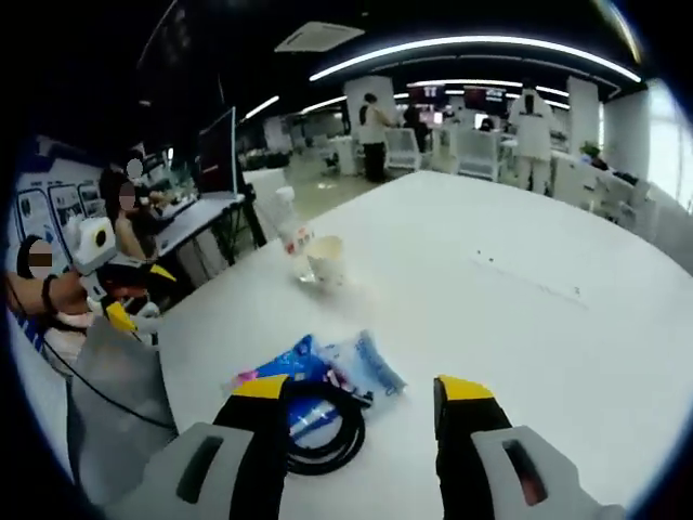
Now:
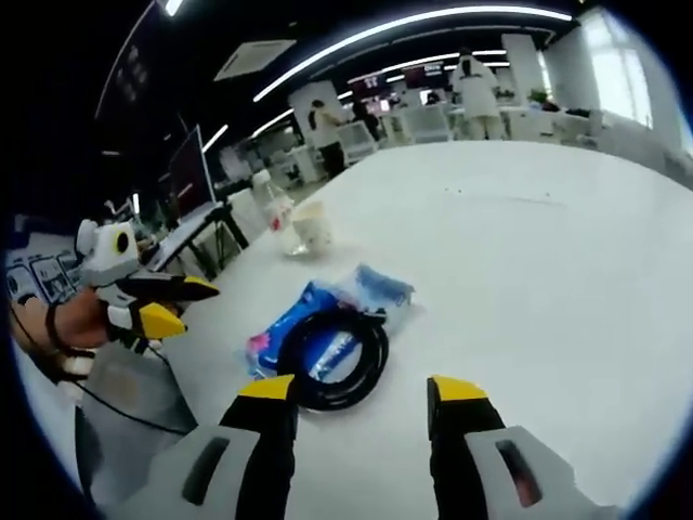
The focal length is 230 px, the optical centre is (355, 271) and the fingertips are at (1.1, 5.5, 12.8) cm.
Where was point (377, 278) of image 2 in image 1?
[375, 359]
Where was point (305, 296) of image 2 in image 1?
[301, 347]
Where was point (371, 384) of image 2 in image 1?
[343, 460]
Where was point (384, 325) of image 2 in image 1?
[368, 410]
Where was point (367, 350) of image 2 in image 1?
[347, 425]
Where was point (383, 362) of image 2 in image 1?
[357, 445]
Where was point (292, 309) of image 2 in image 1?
[286, 354]
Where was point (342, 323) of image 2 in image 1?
[328, 394]
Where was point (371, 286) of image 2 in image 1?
[368, 363]
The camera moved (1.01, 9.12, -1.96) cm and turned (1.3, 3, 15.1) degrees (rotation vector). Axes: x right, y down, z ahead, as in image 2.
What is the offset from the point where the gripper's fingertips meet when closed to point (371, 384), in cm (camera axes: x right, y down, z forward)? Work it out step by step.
Same point in image 1: (343, 460)
Lens distortion: too large to triangulate
Estimated depth: about 18.4 cm
Right of the camera: about 1.4 cm
Down from the camera: about 9.8 cm
Offset = (right, down, depth) - fingertips = (1.4, 9.8, 18.4) - (1.1, 5.5, 12.8) = (0.3, 4.3, 5.6) cm
Between the fingers? no
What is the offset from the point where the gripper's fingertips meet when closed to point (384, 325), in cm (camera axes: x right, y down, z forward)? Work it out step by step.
Same point in image 1: (368, 410)
Lens distortion: too large to triangulate
Estimated depth: about 24.1 cm
Right of the camera: about 3.1 cm
Down from the camera: about 5.8 cm
Offset = (right, down, depth) - fingertips = (3.1, 5.8, 24.1) - (1.1, 5.5, 12.8) = (2.0, 0.3, 11.3) cm
Between the fingers? no
